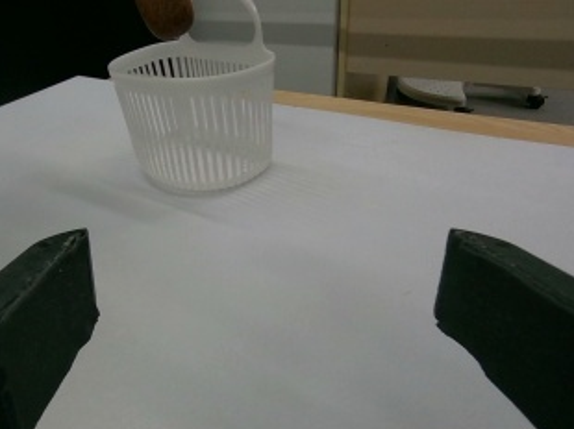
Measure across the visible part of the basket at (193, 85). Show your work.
Actual size ≈ 12.4 cm
Edges: (129, 135), (273, 79)
Apparent size = √((273 − 129)² + (135 − 79)²) = 155 px
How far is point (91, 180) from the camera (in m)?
0.37
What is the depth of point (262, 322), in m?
0.22
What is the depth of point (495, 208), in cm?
27.6
